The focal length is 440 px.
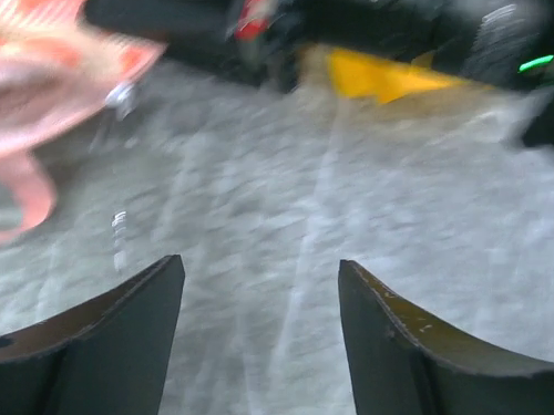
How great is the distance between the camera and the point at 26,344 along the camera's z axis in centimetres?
7.3

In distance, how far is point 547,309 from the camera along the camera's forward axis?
0.48 meters

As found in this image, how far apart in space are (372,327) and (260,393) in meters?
0.21

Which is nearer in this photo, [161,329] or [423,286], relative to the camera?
[161,329]

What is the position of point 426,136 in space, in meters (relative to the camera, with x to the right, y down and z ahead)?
(0.140, -0.066, 0.408)

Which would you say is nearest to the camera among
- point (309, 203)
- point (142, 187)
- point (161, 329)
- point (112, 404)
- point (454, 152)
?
point (112, 404)

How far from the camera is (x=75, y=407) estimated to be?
0.07 m

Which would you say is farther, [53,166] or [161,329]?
[53,166]

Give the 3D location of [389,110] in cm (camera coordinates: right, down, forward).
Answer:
(10.0, -8.6, 38.6)

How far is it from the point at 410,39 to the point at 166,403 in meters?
0.23

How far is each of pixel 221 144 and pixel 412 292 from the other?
0.21 m

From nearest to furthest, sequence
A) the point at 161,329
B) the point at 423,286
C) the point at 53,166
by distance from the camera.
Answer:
the point at 161,329, the point at 53,166, the point at 423,286

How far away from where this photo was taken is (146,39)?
192mm

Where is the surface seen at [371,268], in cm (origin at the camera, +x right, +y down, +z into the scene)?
(7.7, 4.9, 35.0)

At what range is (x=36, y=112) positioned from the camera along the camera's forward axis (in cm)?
18.7

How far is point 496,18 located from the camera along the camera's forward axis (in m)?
0.17

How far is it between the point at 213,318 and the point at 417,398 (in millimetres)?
221

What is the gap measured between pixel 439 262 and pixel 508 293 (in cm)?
11.2

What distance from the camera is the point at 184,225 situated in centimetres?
27.2

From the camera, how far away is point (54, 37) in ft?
0.62

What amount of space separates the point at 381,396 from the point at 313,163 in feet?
0.84

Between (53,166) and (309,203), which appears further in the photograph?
(309,203)

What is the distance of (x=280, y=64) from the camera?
0.621 ft
